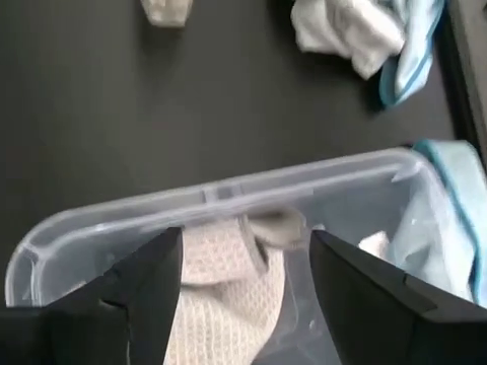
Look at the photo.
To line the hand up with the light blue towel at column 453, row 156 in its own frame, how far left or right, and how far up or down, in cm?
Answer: 24.1 centimeters right, 4.0 centimeters down
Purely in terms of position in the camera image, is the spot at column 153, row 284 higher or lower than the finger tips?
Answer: lower
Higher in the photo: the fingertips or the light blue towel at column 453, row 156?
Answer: the light blue towel at column 453, row 156
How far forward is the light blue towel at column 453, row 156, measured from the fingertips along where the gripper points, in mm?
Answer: 246 millimeters
